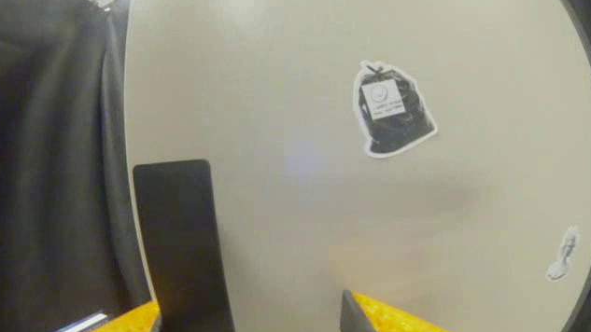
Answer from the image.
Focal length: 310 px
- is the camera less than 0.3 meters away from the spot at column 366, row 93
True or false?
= True.
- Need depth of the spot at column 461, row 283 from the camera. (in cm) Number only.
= 15.0
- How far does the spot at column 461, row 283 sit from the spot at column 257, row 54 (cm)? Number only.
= 18.8
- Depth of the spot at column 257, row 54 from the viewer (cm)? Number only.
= 14.9
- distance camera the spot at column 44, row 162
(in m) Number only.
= 0.550
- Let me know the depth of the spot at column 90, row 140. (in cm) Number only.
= 69.8
